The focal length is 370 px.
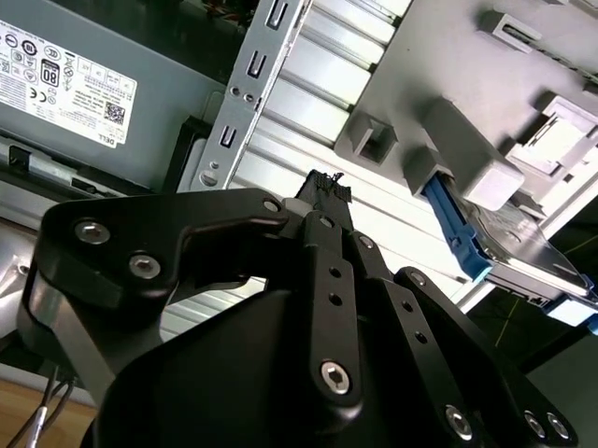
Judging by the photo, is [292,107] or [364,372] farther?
[292,107]

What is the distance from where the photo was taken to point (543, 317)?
1553mm

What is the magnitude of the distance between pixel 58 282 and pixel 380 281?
76 mm

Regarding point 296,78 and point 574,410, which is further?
point 574,410

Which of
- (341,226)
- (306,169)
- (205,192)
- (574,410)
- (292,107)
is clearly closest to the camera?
(205,192)

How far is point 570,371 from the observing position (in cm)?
154.9

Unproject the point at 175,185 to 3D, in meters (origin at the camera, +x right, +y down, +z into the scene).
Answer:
(-0.067, -0.020, 0.202)

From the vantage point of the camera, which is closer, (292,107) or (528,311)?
(292,107)

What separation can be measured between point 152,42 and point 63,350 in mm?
157

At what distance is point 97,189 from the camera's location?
20.9cm

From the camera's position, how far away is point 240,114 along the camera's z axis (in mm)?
175

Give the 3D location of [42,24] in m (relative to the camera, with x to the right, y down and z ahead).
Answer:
(-0.120, -0.093, 0.172)

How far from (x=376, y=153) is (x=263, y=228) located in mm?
246

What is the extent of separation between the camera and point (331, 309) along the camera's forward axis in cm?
8.0

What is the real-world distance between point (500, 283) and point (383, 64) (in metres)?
0.198

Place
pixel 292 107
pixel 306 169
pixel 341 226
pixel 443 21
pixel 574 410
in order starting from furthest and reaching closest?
pixel 574 410, pixel 306 169, pixel 292 107, pixel 443 21, pixel 341 226

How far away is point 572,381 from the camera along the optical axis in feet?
5.024

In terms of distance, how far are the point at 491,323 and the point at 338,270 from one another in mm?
1752

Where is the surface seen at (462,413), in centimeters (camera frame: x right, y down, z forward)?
(3.0, 3.5, 6.7)

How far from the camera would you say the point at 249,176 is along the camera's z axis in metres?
0.387

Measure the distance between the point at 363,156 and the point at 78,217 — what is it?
273 millimetres

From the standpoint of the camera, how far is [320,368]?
0.064 meters

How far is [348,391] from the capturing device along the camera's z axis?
63 mm
